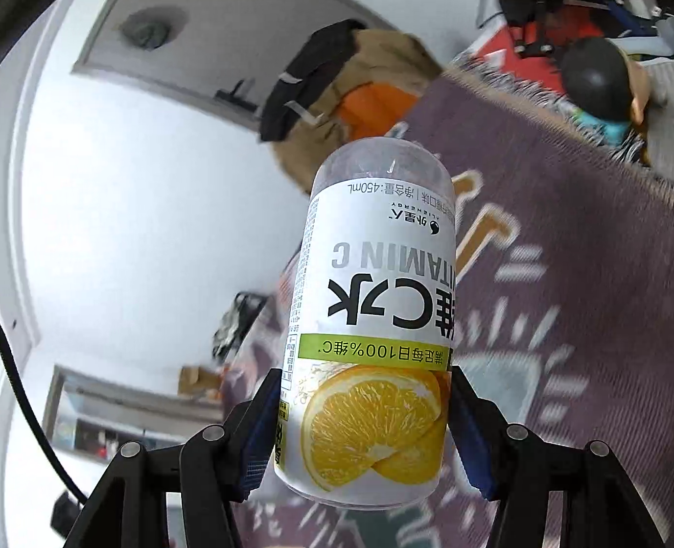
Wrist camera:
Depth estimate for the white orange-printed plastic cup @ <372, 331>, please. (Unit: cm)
Close to 8.5 centimetres.
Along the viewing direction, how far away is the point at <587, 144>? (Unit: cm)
The camera is 14.6 centimetres from the point at <587, 144>.
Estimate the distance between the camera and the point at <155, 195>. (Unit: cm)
145.9 centimetres, roughly.
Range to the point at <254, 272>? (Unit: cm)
I'd say 196.2 centimetres.
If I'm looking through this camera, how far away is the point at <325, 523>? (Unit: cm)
Estimated at 26.9 centimetres.
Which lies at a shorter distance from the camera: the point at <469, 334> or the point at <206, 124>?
The point at <469, 334> is in front.
